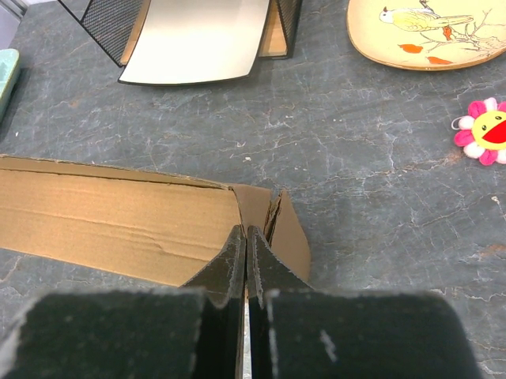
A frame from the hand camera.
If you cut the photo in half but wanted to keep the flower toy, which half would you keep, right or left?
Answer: Right.
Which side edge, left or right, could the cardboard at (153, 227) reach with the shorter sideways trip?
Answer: Left.
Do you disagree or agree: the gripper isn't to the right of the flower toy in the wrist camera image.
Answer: Agree.
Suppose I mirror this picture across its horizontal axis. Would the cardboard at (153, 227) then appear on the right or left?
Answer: Left.
